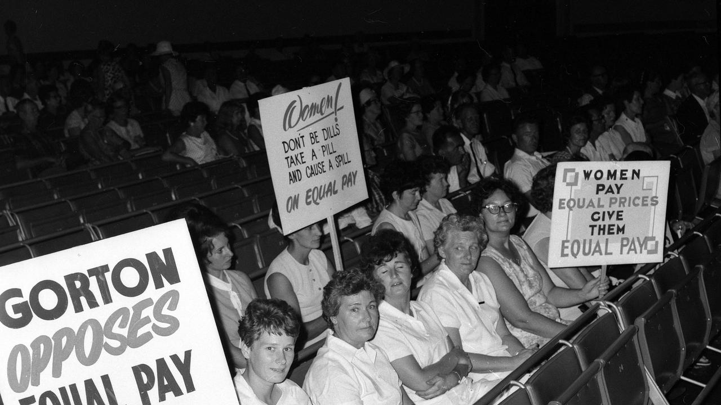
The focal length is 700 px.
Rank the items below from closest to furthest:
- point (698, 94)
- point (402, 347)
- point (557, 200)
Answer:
point (402, 347) < point (557, 200) < point (698, 94)

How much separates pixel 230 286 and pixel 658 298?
2261 millimetres

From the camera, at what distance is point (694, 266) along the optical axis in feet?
13.3

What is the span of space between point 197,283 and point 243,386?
471 millimetres

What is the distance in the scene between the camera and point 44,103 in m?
9.28

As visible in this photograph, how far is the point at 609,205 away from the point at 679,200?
2.82 m

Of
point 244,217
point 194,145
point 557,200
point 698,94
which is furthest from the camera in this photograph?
point 698,94

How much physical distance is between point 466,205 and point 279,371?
3700 mm

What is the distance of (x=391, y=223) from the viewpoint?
190 inches

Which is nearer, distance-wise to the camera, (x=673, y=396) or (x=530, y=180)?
(x=673, y=396)

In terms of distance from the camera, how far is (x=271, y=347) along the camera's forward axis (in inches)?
101

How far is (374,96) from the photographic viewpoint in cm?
895

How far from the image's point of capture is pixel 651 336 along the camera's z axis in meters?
3.39

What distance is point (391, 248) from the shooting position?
3338 millimetres

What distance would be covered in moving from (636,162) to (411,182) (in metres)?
1.58

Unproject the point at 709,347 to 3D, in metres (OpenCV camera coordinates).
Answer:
(2.08, 0.87, 4.19)

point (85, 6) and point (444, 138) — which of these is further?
point (85, 6)

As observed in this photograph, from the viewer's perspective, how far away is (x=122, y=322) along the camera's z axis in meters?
2.25

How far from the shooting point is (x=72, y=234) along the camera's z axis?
4.99m

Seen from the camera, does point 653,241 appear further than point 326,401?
Yes

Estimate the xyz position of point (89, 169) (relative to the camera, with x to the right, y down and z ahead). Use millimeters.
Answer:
(-2546, -310, 6605)

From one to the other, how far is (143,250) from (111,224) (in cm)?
319

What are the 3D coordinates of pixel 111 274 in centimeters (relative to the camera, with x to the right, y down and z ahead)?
(-79, 23, 223)
